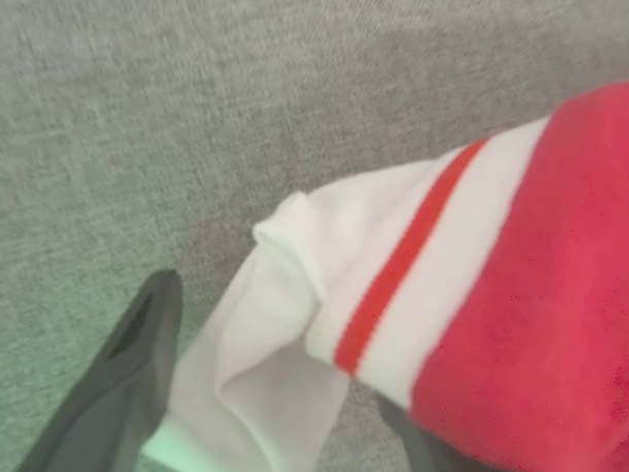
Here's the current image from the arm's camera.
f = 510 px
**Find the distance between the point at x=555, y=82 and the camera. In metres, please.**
0.157 metres.

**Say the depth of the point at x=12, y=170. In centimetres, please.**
13.0 centimetres.

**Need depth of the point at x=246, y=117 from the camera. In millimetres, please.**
140 millimetres.

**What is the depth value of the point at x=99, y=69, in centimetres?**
13.5 centimetres.

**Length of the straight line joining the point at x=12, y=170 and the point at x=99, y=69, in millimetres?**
36 millimetres.

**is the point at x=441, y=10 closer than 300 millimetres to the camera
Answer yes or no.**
Yes.

